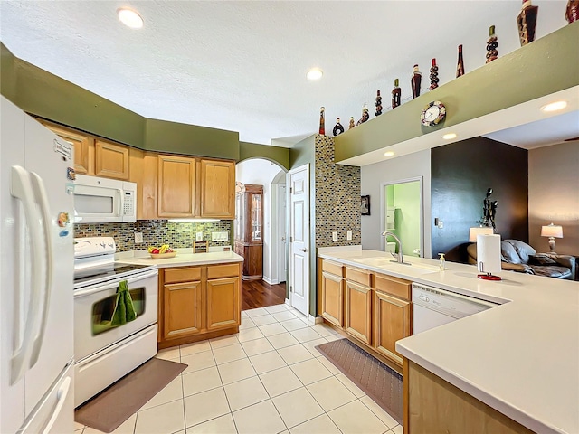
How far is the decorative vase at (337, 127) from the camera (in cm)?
333.6
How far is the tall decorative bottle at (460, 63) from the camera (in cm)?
189.3
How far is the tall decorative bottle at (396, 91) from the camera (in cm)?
238.3
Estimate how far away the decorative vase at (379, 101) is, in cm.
258.4
